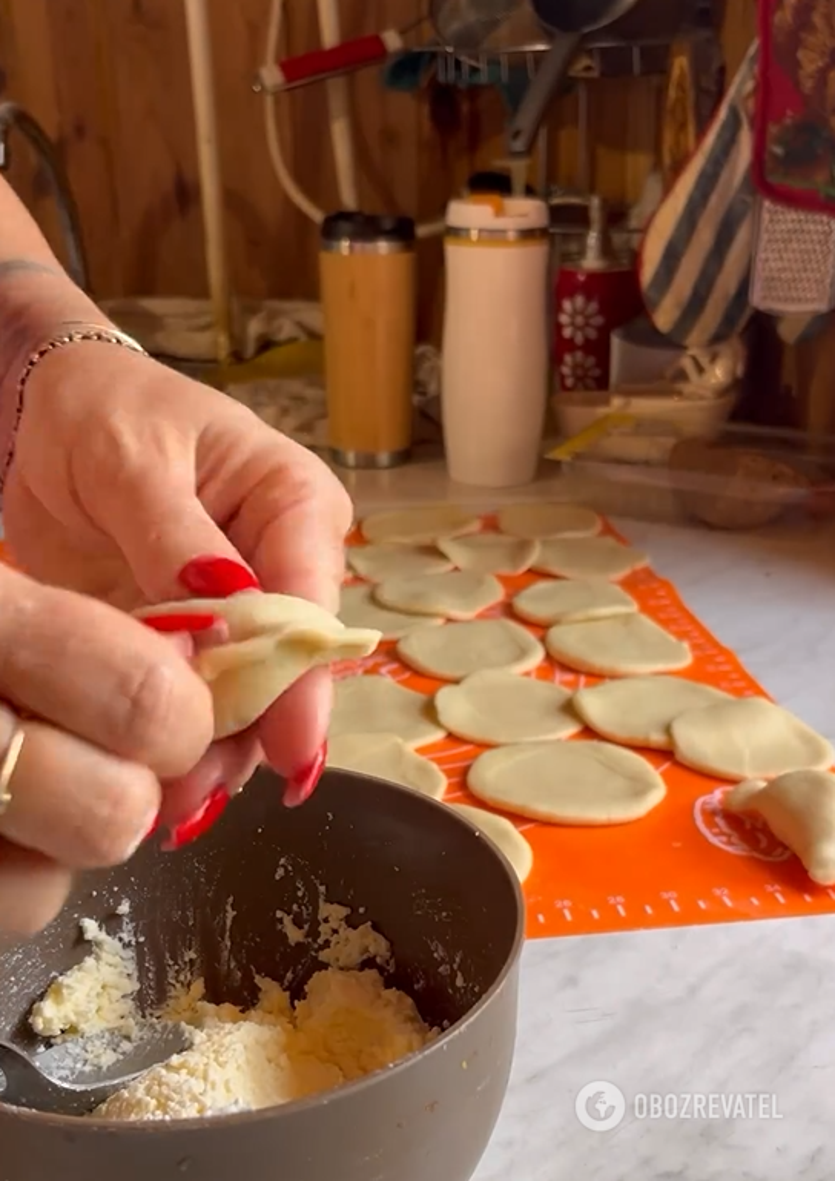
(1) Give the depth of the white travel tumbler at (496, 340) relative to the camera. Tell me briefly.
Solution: Looks like 1.28 metres.
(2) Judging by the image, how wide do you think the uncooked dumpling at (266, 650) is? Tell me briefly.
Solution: Just about 0.04 metres.
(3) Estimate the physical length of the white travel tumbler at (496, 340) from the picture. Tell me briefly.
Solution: Approximately 0.20 metres.
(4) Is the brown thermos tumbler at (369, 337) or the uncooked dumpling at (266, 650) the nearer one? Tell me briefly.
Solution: The uncooked dumpling is nearer the lens.
